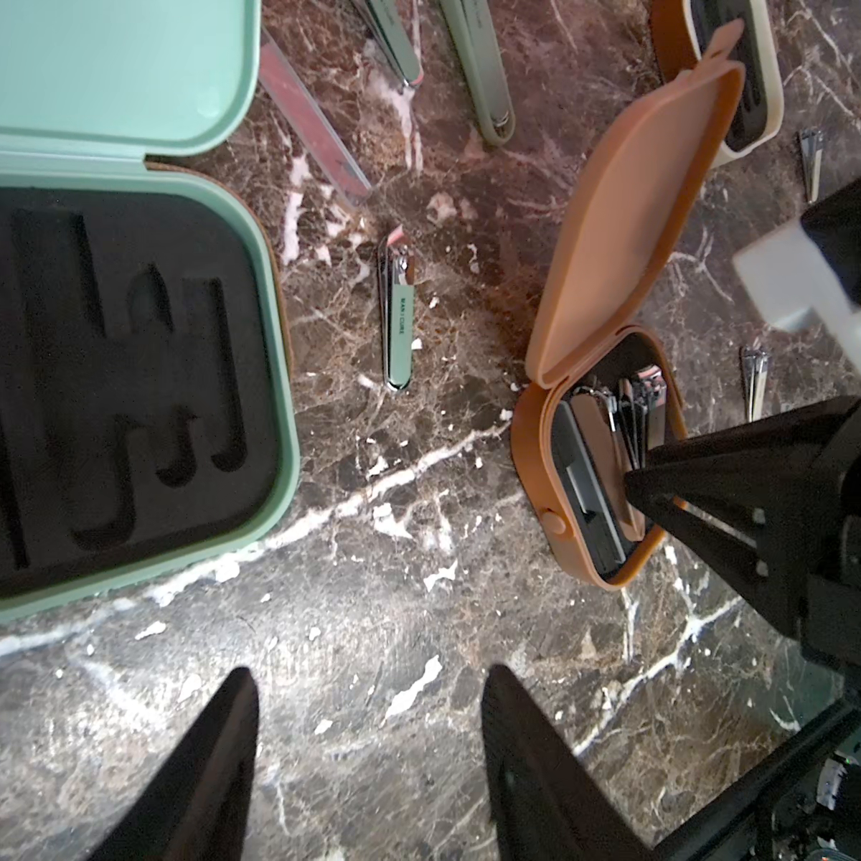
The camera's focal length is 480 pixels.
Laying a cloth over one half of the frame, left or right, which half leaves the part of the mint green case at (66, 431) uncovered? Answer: right
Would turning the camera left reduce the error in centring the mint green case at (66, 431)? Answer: yes
